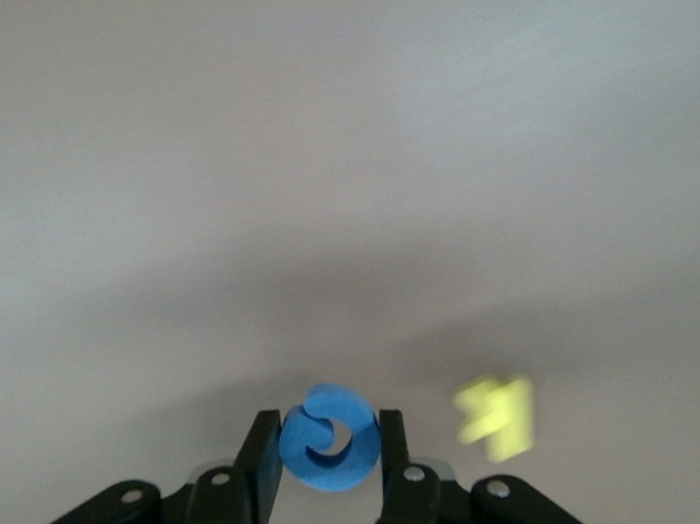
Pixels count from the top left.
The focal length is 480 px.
What distance is the surface at (x=374, y=193) from the camera at?
1: 10 cm
2: 92 cm
3: 20 cm
4: 43 cm
Answer: 3
What distance is the surface at (x=165, y=366) from the camera at?
1: 32 cm
2: 23 cm
3: 16 cm
4: 45 cm
Answer: 2
What distance is the surface at (x=122, y=56) from the camera at?
1: 45 cm
2: 21 cm
Answer: 2
What distance is the surface at (x=446, y=401) from the camera at?
1: 6 cm
2: 21 cm
3: 14 cm
4: 9 cm
Answer: 2
What distance is the surface at (x=46, y=16) from the camera at?
1: 21 cm
2: 39 cm
Answer: 1
